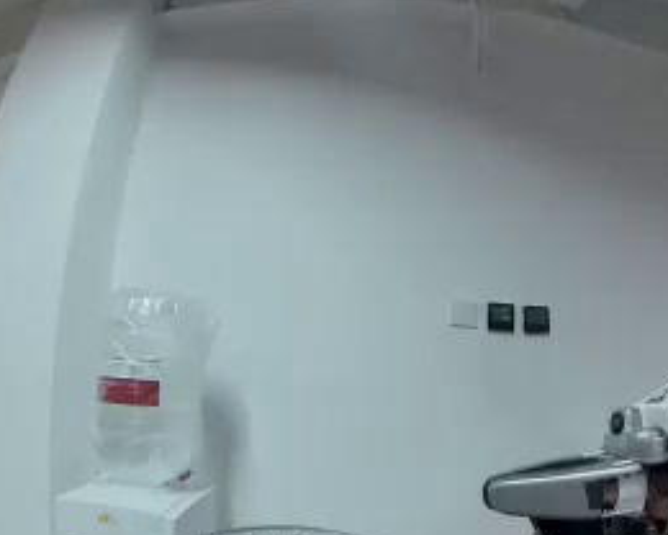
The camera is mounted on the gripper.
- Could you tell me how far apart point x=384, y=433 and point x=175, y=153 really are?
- The distance of point x=384, y=433 from point x=175, y=153 is about 1.42 meters.
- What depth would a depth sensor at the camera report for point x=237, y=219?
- Looking through the camera, point x=237, y=219 is about 1.52 meters away.
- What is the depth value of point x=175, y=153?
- The depth at point x=175, y=153 is 1.63 meters.
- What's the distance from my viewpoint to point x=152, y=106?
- Judging by eye, point x=152, y=106 is 1.73 meters from the camera.
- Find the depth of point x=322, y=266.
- The distance between the lens and point x=322, y=266 is 1.44 meters.
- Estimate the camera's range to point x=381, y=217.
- Seen from the camera, point x=381, y=217 lies at a depth of 1.50 meters.
